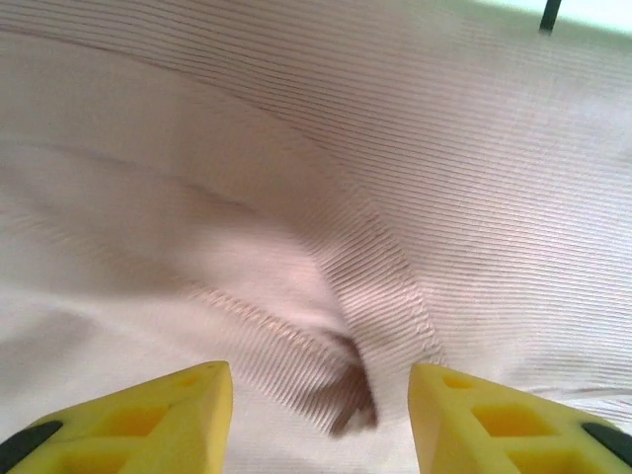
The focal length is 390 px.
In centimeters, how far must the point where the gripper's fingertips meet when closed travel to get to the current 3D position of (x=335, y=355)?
4.3

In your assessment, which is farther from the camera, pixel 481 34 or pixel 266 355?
pixel 266 355

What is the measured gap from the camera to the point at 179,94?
10.2 cm

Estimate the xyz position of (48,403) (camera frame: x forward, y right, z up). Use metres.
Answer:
(0.132, -0.091, -0.056)

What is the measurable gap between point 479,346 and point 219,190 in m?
0.10

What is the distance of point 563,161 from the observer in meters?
0.12

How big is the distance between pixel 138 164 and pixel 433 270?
0.311 feet

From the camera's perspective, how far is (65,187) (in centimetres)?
10.8

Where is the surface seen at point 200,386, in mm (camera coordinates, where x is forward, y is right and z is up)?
(77, -22, -29)

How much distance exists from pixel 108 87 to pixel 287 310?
0.08 m

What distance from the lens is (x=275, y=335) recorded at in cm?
13.0

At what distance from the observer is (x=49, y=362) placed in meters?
0.13

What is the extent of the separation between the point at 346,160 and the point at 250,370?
0.08 m

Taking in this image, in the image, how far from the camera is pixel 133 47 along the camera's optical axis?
9.8cm

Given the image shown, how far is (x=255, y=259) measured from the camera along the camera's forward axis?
0.12m

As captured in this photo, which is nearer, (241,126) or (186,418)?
(186,418)

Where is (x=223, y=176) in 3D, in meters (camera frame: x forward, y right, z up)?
(0.111, -0.026, 0.018)

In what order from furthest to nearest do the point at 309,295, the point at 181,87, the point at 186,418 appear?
the point at 309,295 > the point at 181,87 > the point at 186,418

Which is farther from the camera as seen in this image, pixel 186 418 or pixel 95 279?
pixel 95 279

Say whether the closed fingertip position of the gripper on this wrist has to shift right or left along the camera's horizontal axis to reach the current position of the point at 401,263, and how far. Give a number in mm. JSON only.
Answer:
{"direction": "right", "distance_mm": 27}

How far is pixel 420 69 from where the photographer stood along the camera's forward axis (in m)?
0.10

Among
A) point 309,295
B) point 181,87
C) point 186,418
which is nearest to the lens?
point 186,418

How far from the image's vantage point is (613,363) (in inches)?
5.82

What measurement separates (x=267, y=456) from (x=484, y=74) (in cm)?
15.1

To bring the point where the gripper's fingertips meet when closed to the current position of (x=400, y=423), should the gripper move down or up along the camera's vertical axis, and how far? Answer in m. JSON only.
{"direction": "down", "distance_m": 0.036}

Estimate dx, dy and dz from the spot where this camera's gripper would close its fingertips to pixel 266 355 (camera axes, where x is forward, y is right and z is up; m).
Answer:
(0.039, -0.018, -0.006)

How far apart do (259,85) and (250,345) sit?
0.08 m
